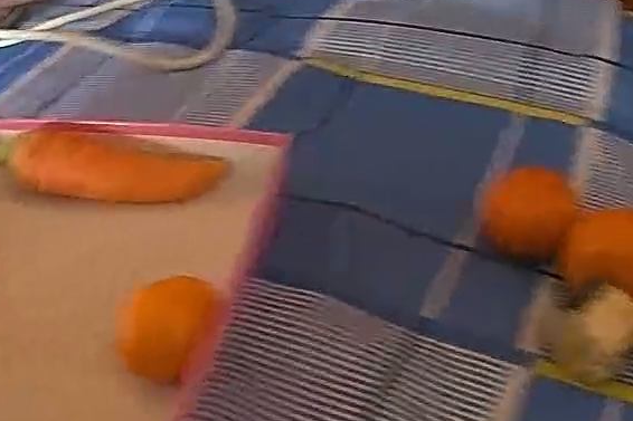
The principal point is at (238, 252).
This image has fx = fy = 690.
[request] In the camera's frame, with x right, y down, z forward, what is the (x, y, z) position of the carrot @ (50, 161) in cm?
[reply] (-8.2, -5.7, 31.4)
